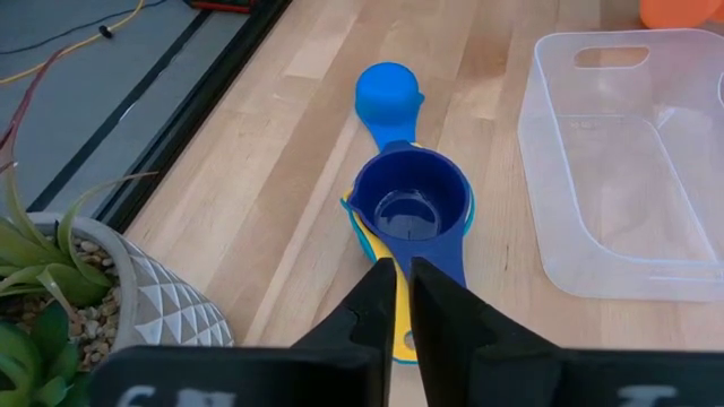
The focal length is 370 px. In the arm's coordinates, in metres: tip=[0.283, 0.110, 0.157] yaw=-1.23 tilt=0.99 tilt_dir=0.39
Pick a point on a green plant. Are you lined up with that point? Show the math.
Green plant: at (46, 382)
Where the gripper would land if lowered straight down: (398, 382)
Gap right in the image ≈ -0.129 m
Gap up in the image ≈ -0.023 m
Image right, in the arm's axes = (cos(yaw), sin(yaw)) = (cos(-1.23), sin(-1.23)) = (0.334, -0.942)
Image up, in the arm's axes = (-sin(yaw), cos(yaw)) = (0.942, 0.334)
Move = gap right · image right + gap up · image up = -0.129 · (0.334, -0.942) + (-0.023) · (0.942, 0.334) = (-0.065, 0.114) m
Goal = tip + move = (0.283, 0.110) + (-0.065, 0.114) = (0.218, 0.224) m
Length of the move = √((-0.065)² + 0.114²) = 0.131 m
Lined up (within 0.02 m)? 0.131 ≥ 0.02, so no
